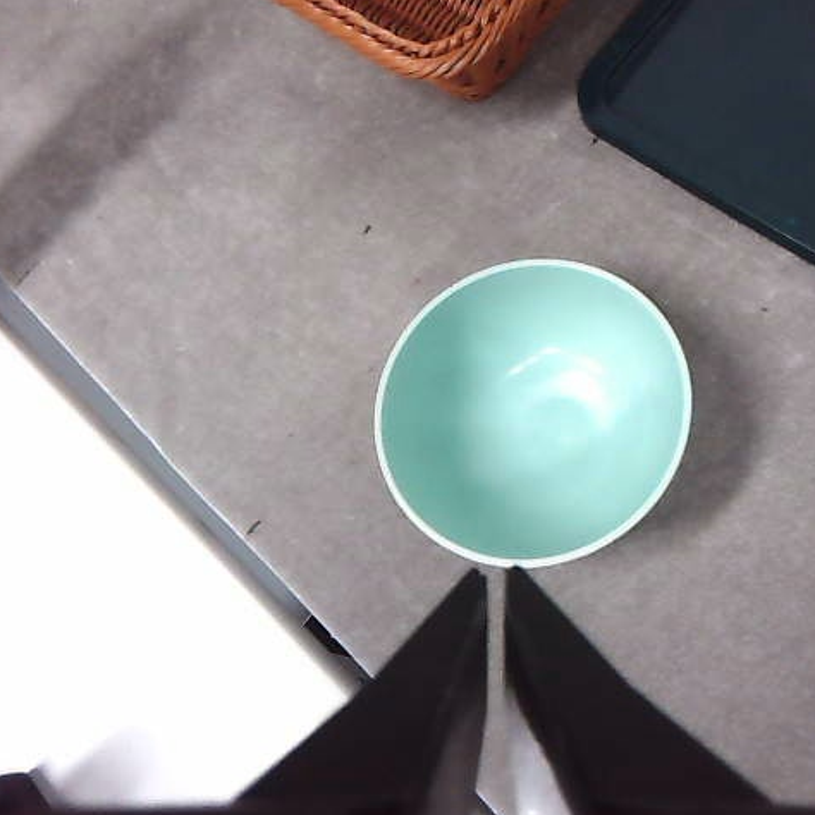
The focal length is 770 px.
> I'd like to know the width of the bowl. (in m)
about 0.125 m
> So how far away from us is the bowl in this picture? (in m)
about 0.344 m
